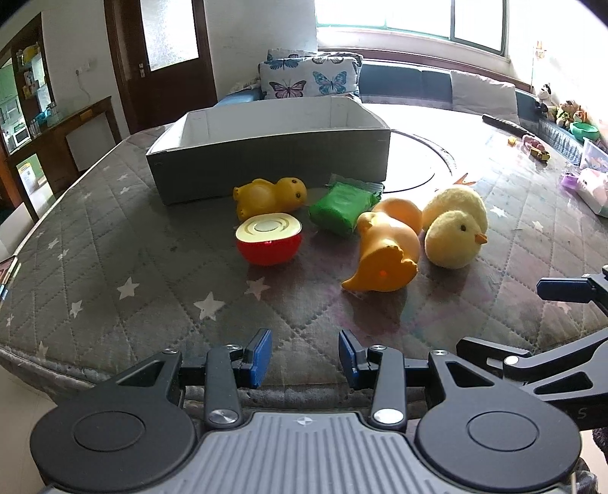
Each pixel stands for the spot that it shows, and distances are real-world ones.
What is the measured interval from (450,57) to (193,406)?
10.056 feet

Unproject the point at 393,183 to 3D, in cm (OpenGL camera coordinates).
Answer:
(10.8, 10.5, -33.1)

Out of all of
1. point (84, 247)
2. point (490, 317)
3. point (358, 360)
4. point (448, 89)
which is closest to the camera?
point (358, 360)

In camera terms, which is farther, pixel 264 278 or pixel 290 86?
pixel 290 86

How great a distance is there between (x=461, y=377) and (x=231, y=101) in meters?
1.594

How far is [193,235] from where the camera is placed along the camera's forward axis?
270 mm

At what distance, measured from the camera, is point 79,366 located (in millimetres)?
165

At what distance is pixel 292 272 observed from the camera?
22.8 centimetres

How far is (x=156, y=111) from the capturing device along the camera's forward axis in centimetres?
194.8

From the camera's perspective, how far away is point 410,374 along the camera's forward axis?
0.092 metres

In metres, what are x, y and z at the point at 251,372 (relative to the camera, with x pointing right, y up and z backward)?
(-0.020, -0.039, -0.100)

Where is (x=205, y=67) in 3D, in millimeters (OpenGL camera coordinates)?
(-758, 1508, -1645)

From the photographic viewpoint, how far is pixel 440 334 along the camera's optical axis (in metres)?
0.178

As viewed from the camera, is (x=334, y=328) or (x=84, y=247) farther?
(x=84, y=247)

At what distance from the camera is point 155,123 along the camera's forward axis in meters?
2.013

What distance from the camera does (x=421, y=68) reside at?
1553 mm

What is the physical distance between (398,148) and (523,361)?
39.9 centimetres

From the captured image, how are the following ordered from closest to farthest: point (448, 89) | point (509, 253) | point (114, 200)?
point (509, 253) < point (114, 200) < point (448, 89)

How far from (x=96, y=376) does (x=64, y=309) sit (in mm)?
105

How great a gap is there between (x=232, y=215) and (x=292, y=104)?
25.1cm

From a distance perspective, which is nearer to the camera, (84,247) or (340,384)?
(340,384)

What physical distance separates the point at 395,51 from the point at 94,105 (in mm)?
2475

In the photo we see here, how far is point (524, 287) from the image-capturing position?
20.0cm
